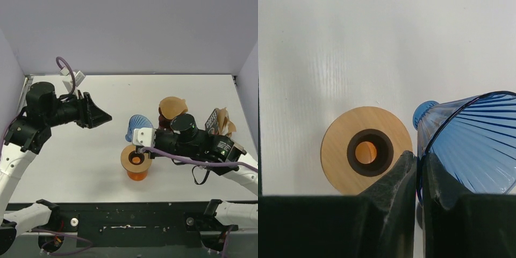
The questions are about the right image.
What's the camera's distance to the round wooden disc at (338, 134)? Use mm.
It's 290 millimeters away.
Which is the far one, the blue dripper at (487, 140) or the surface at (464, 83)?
The surface at (464, 83) is farther.
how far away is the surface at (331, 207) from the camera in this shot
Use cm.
Approximately 3.4 centimeters.
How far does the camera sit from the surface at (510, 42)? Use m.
Roughly 0.637 meters.
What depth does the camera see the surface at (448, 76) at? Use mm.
Estimated at 537 millimeters.
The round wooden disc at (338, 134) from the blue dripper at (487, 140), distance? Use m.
My estimate is 0.181 meters.
